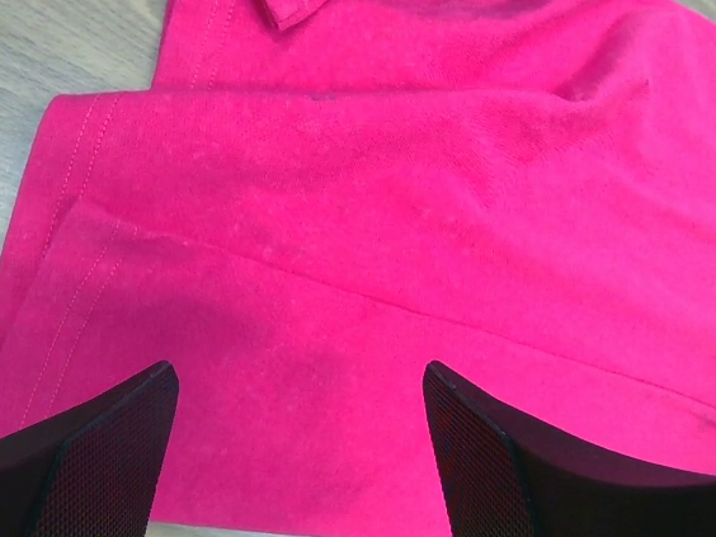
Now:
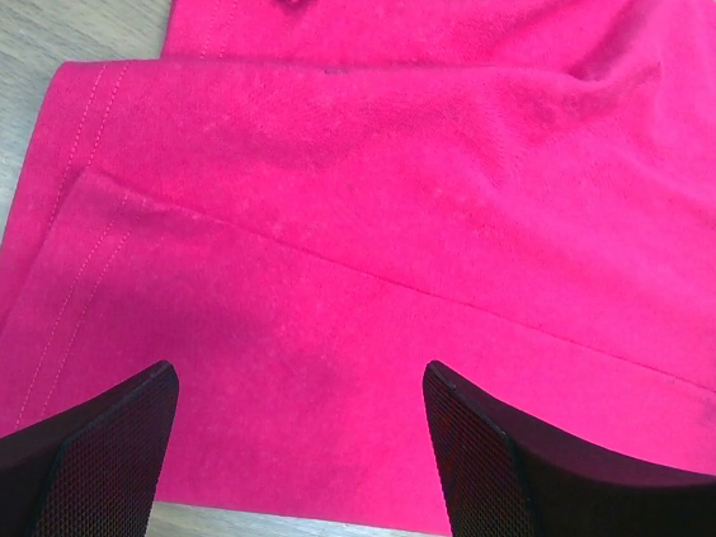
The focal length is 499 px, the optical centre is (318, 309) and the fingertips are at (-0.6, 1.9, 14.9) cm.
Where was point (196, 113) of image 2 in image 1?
[185, 142]
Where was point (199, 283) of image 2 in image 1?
[191, 307]
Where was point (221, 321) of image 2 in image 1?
[213, 344]
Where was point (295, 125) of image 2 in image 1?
[284, 150]
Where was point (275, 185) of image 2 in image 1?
[265, 209]
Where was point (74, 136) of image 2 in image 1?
[66, 167]
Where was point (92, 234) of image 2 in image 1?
[84, 261]
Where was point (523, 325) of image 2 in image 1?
[514, 342]
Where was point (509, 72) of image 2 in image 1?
[496, 95]
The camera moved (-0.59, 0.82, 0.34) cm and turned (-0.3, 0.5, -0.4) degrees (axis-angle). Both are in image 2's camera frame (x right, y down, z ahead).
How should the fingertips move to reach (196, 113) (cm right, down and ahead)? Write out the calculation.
Match in image 1: (185, 142)
Lens distortion: small
Corrected for the turn = (185, 142) rotated by (0.3, -0.5, 0.4) degrees = (181, 138)
Disparity in y = 138 - 113 = 25 px
Pixels from centre = 138 - 309 = -171 px
Depth = (focal length × move down - pixels from centre × move ahead) / disparity = (499 × 0.82 - (-171) × 0.34) / 25 = (409.18 - (-58.14)) / 25 = 467.32 / 25 = 18.7 cm
Right of the camera = (x - centre x) × depth / focal length = (196 - 318) × 18.7 / 499 = -4.6 cm
Down from the camera = (y - centre y) × depth / focal length = (113 - 309) × 18.7 / 499 = -7.3 cm
From the fingertips = (right, down, depth) - fingertips = (-4.6, -7.3, 18.7) - (-0.6, 1.9, 14.9) = (-4.0, -9.2, 3.8) cm
Is that point where the fingertips would close? no
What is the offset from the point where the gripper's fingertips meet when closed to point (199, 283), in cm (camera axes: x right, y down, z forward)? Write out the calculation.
Match in image 1: (191, 307)
Lens distortion: small
Corrected for the turn = (191, 307) rotated by (0.3, -0.5, 0.4) degrees = (186, 303)
Disparity in y = 303 - 283 = 20 px
Pixels from centre = 303 - 309 = -6 px
Depth = (focal length × move down - pixels from centre × move ahead) / disparity = (499 × 0.82 - (-6) × 0.34) / 20 = (409.18 - (-2.04)) / 20 = 411.22 / 20 = 20.6 cm
Right of the camera = (x - centre x) × depth / focal length = (199 - 318) × 20.6 / 499 = -4.9 cm
Down from the camera = (y - centre y) × depth / focal length = (283 - 309) × 20.6 / 499 = -1.1 cm
From the fingertips = (right, down, depth) - fingertips = (-4.9, -1.1, 20.6) - (-0.6, 1.9, 14.9) = (-4.3, -3.0, 5.7) cm
Is that point where the fingertips would close? no
